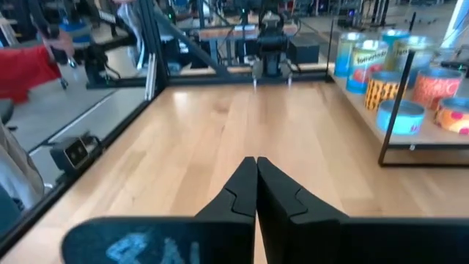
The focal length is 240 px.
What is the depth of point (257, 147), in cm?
45.1
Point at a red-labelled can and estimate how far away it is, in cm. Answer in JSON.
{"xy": [438, 80], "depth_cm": 40.7}
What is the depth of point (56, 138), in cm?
208.6
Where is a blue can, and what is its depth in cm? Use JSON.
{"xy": [411, 113], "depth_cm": 35.8}
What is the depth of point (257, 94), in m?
0.677
